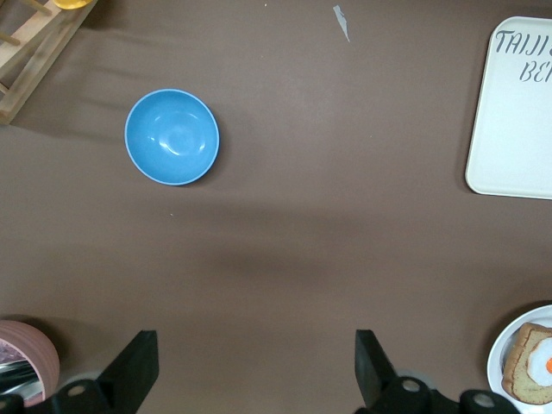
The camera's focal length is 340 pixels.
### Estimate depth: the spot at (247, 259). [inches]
Roughly 22.2 in from the viewpoint.

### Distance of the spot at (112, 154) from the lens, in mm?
Somewhere near 528 mm.

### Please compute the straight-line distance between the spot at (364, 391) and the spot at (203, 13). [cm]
About 53.1 cm apart.

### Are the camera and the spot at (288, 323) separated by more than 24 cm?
yes

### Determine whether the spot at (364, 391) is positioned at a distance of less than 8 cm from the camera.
no

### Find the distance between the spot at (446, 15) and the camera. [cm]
Approximately 49.4 cm.

